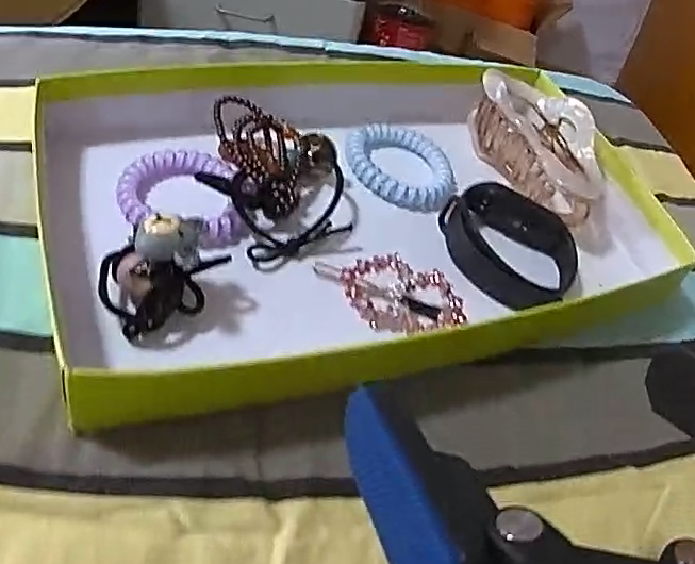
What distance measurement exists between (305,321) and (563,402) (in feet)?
0.356

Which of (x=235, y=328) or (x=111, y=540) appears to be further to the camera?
(x=235, y=328)

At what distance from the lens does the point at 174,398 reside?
18.5 cm

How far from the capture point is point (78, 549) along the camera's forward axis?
163 mm

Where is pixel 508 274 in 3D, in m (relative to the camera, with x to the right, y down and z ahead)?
(0.065, -0.002, 0.260)

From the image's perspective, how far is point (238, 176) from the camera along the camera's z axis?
0.258m

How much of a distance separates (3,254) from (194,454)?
0.105 meters

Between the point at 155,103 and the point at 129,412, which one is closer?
the point at 129,412

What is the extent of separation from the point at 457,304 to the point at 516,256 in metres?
0.051

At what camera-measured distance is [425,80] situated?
33.1 cm

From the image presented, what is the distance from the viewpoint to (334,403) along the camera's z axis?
0.722 feet

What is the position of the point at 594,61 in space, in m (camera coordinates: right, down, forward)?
(0.618, -0.495, 1.432)

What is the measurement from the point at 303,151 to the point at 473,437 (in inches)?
5.32

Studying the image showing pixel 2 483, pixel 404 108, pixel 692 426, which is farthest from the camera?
pixel 404 108

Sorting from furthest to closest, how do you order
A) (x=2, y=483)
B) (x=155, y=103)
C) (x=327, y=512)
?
(x=155, y=103) → (x=327, y=512) → (x=2, y=483)

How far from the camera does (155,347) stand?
0.211 m

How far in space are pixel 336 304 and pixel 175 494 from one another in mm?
94

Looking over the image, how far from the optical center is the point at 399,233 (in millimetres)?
280

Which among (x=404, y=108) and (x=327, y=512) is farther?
(x=404, y=108)

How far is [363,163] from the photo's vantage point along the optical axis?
29.3 centimetres

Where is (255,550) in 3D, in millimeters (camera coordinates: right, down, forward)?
(-23, 79, 180)

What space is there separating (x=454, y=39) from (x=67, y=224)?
1.093 m

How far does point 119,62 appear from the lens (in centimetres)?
31.8
